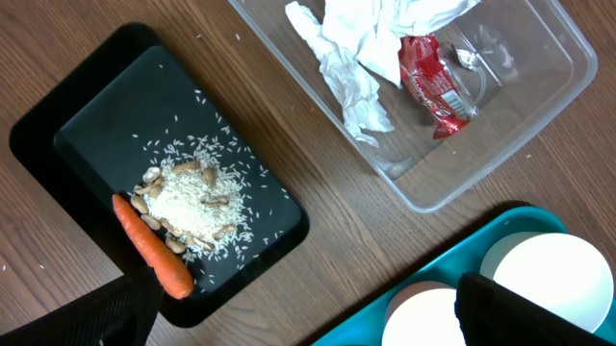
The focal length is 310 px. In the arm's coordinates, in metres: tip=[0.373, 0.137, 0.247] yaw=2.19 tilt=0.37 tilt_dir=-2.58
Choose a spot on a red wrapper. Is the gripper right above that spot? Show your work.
Red wrapper: at (426, 77)
Spot straight below the gripper: (304, 183)
Gap right in the picture ≈ 0.121 m
Gap up in the picture ≈ 0.111 m
Picture right, in the arm's axes = (cos(yaw), sin(yaw)) = (cos(2.19), sin(2.19)) = (-0.580, 0.814)
Picture up, in the arm's axes = (-sin(yaw), cos(yaw)) = (-0.814, -0.580)
Move = gap right * picture right + gap up * picture up = 0.121 * (-0.580, 0.814) + 0.111 * (-0.814, -0.580) = (-0.161, 0.034) m
New position = tip + move = (0.373, 0.137) + (-0.161, 0.034) = (0.212, 0.171) m
Length of the move = sqrt((-0.161)^2 + 0.034^2) = 0.165 m
Lined up (within 0.02 m)? 0.165 >= 0.02, so no
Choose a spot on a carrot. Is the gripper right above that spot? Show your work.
Carrot: at (174, 277)
Spot straight below the gripper: (304, 183)
Gap right in the picture ≈ -0.135 m
Gap up in the picture ≈ -0.097 m
Picture right, in the arm's axes = (cos(yaw), sin(yaw)) = (cos(2.19), sin(2.19)) = (-0.580, 0.814)
Picture up, in the arm's axes = (-sin(yaw), cos(yaw)) = (-0.814, -0.580)
Move = gap right * picture right + gap up * picture up = -0.135 * (-0.580, 0.814) + (-0.097) * (-0.814, -0.580) = (0.157, -0.054) m
New position = tip + move = (0.373, 0.137) + (0.157, -0.054) = (0.530, 0.083) m
Length of the move = sqrt(0.157^2 + (-0.054)^2) = 0.166 m
Lined up (within 0.02 m)? 0.166 >= 0.02, so no
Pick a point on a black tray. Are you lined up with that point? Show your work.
Black tray: at (120, 97)
Spot straight below the gripper: (304, 183)
Gap right in the picture ≈ -0.196 m
Gap up in the picture ≈ 0.092 m
Picture right, in the arm's axes = (cos(yaw), sin(yaw)) = (cos(2.19), sin(2.19)) = (-0.580, 0.814)
Picture up, in the arm's axes = (-sin(yaw), cos(yaw)) = (-0.814, -0.580)
Move = gap right * picture right + gap up * picture up = -0.196 * (-0.580, 0.814) + 0.092 * (-0.814, -0.580) = (0.039, -0.213) m
New position = tip + move = (0.373, 0.137) + (0.039, -0.213) = (0.412, -0.076) m
Length of the move = sqrt(0.039^2 + (-0.213)^2) = 0.217 m
Lined up (within 0.02 m)? 0.217 >= 0.02, so no
